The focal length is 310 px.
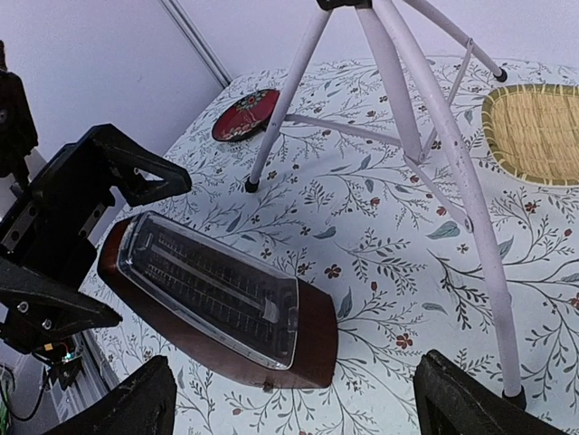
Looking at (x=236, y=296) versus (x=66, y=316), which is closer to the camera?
(x=66, y=316)

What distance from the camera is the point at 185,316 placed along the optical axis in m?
0.156

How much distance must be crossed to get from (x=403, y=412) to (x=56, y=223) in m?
0.289

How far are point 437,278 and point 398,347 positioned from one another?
0.071 metres

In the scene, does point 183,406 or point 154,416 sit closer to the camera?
point 154,416

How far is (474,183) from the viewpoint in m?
0.147

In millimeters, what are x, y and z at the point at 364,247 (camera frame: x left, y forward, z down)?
(-76, 312, 33)

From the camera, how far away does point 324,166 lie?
0.413 meters

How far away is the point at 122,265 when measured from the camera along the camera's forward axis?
138 millimetres

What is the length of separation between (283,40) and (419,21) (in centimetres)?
31.5

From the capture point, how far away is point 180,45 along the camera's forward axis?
717mm

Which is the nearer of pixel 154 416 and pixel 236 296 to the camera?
pixel 154 416

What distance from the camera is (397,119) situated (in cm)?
24.8

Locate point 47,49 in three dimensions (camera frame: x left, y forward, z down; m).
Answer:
(0.544, 0.468, -0.371)

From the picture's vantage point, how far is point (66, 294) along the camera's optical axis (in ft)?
0.374

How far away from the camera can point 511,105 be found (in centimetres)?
29.4

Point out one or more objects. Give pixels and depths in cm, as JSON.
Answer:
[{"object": "metronome", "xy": [217, 299], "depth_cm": 17.4}]

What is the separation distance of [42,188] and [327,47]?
592 mm
